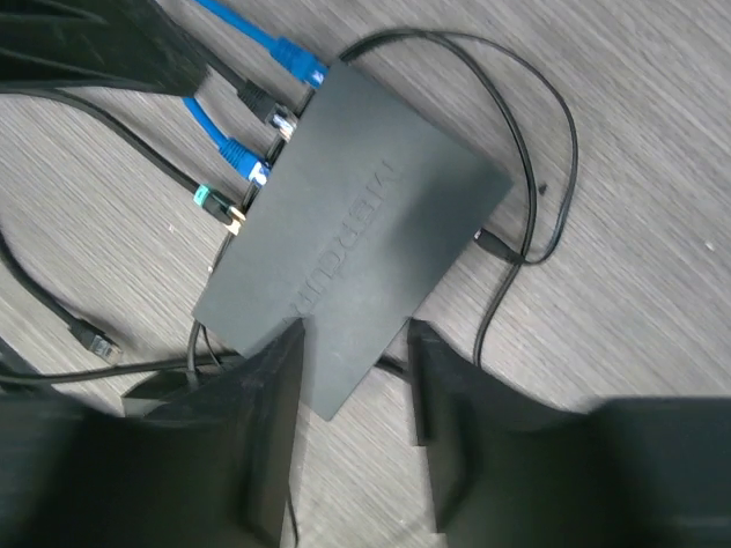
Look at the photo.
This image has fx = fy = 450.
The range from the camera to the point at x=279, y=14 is 23 cm.
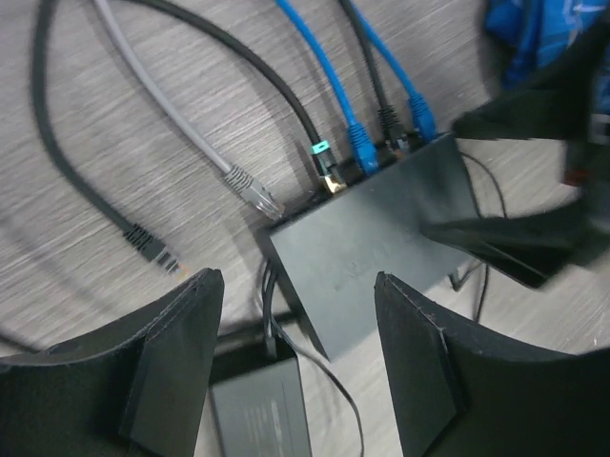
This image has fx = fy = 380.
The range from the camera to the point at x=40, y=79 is 20 cm.
